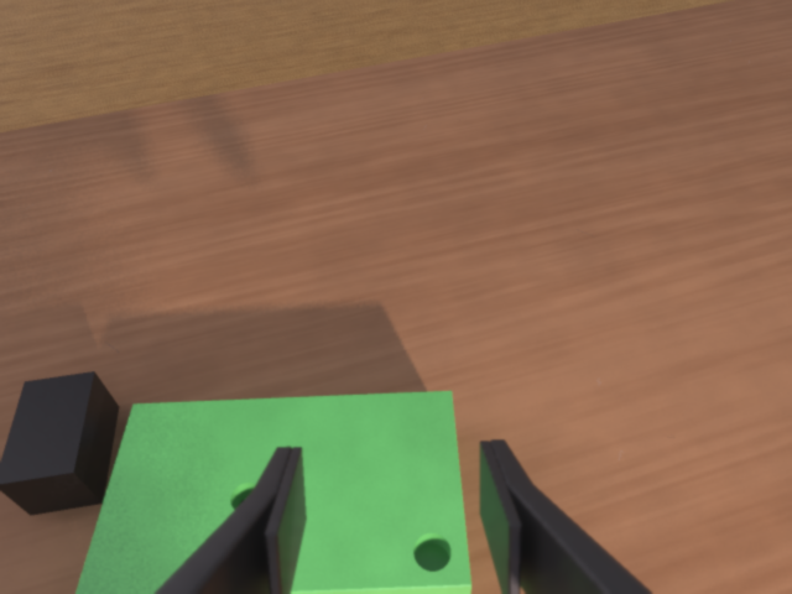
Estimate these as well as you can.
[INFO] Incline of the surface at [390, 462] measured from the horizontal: 0°
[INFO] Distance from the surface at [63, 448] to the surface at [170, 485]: 2 in
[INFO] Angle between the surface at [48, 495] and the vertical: 0°
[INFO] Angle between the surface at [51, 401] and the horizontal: 0°
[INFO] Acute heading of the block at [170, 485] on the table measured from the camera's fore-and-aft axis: 89°
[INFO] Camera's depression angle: 48°
